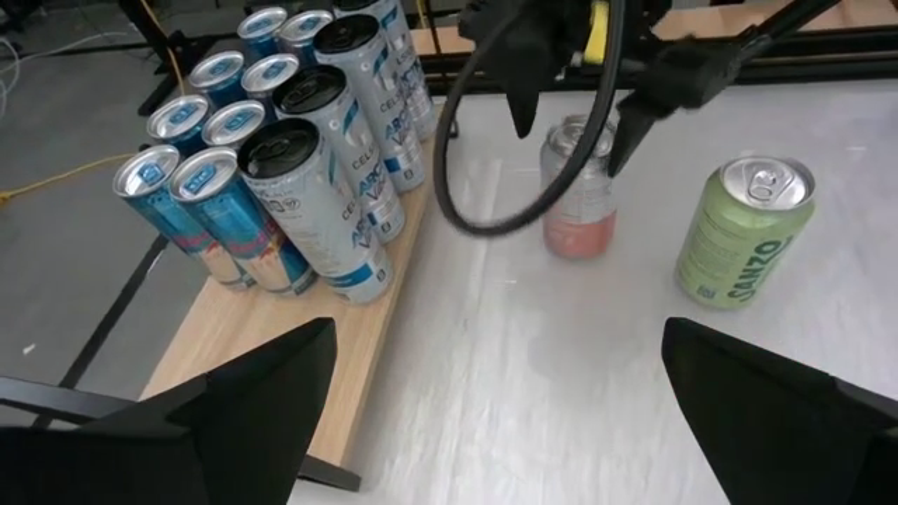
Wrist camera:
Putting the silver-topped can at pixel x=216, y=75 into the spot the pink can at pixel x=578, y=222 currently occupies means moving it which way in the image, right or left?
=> Right.
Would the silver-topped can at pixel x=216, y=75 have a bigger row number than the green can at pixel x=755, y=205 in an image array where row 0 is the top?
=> No.
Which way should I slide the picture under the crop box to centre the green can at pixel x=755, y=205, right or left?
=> Left.
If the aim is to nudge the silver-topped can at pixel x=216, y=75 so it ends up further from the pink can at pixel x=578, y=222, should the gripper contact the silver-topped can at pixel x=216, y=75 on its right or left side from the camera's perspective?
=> Right.
